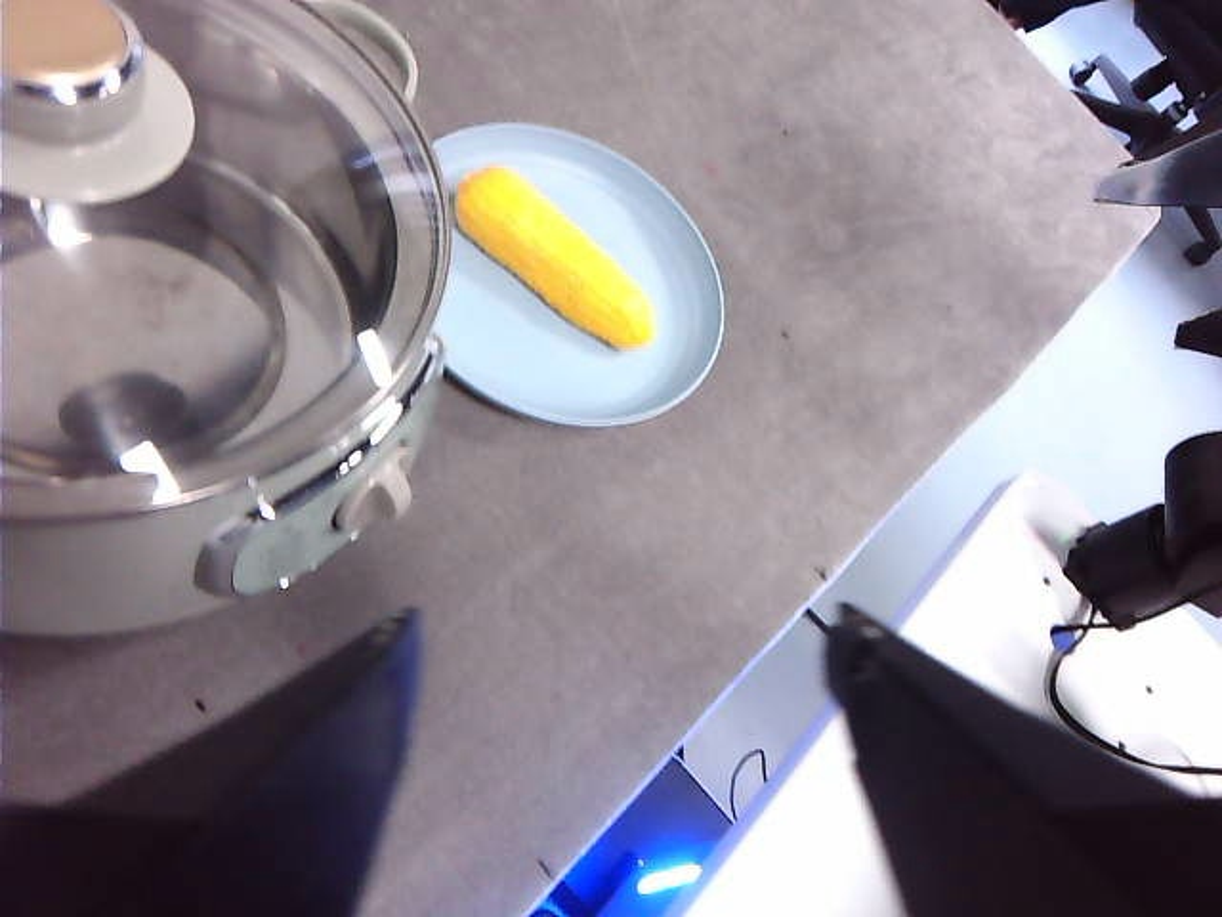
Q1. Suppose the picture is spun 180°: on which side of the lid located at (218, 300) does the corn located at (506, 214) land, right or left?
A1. Left

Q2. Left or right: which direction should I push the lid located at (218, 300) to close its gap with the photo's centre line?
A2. Right

